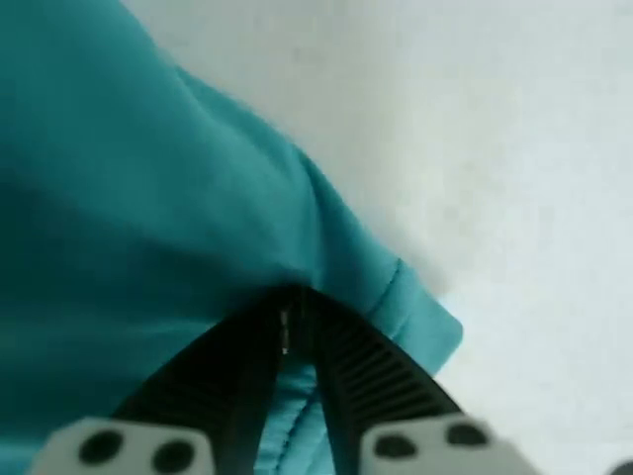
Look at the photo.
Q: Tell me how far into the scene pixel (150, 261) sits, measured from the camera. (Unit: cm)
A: 12.5 centimeters
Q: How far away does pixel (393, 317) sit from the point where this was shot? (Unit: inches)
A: 5.2 inches
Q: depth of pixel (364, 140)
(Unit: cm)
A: 12.0 centimeters
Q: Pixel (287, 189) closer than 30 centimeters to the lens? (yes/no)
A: yes
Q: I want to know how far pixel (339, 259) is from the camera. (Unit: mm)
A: 129 millimeters
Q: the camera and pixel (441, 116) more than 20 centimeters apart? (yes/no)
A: no
